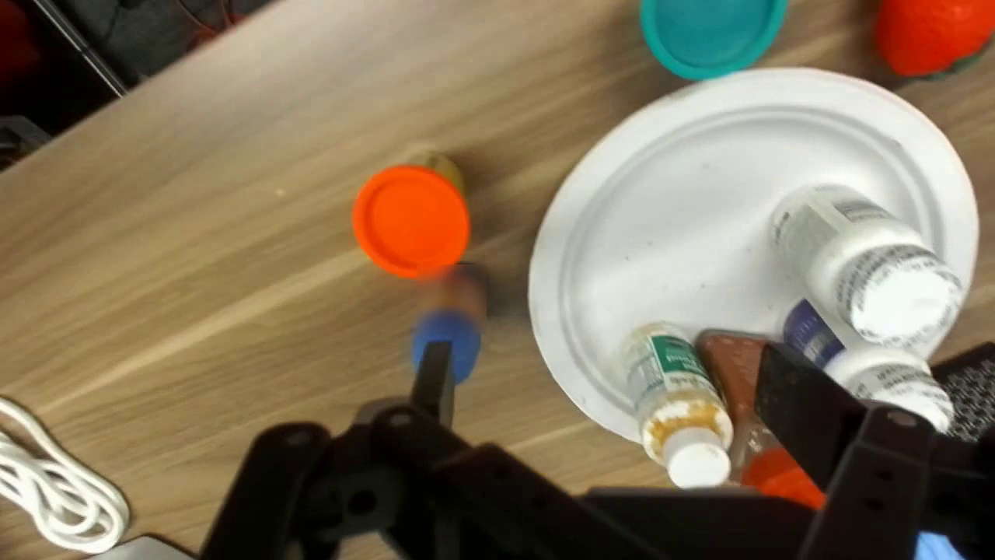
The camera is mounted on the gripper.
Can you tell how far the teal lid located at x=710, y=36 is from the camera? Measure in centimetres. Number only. 21.3
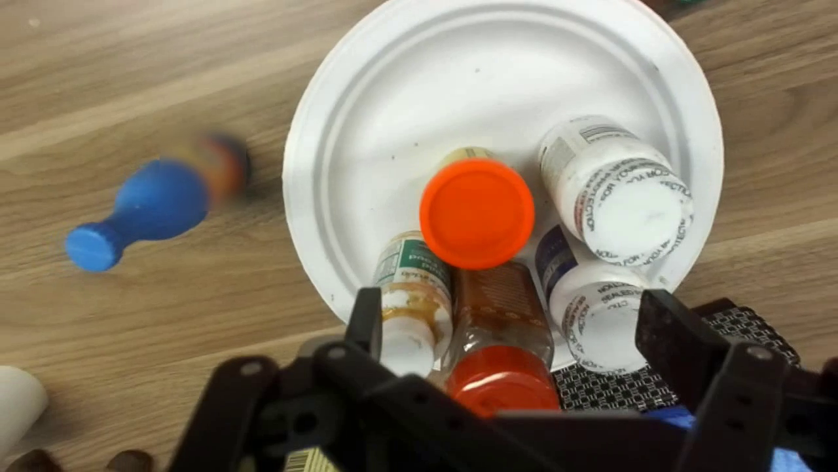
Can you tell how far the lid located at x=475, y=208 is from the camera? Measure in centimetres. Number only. 21.1
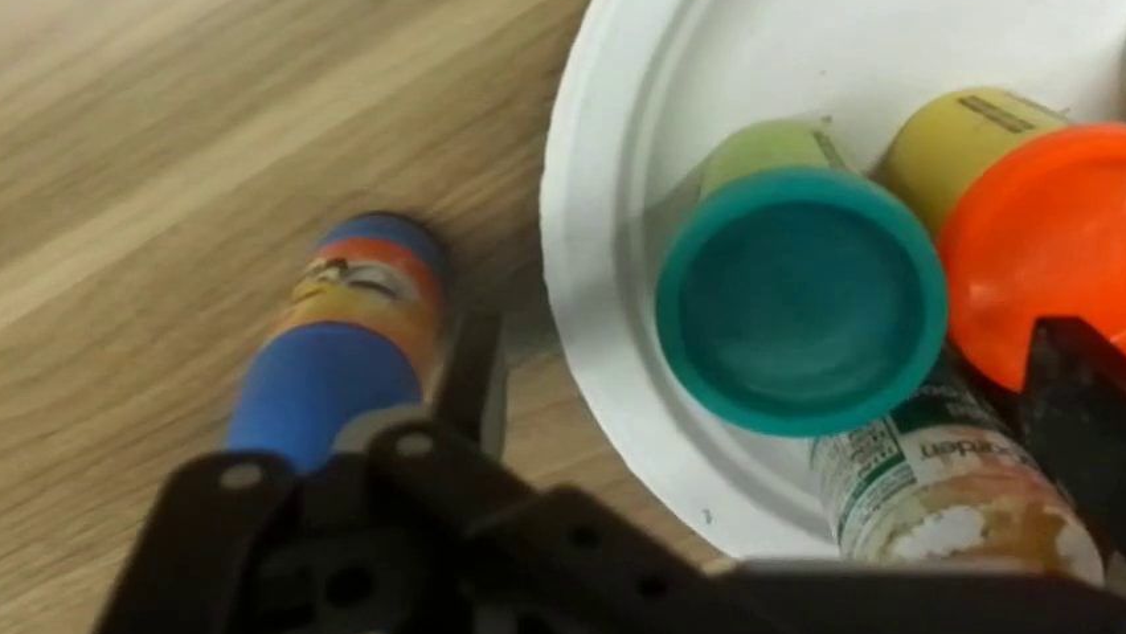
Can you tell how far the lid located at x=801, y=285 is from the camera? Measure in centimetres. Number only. 17.2
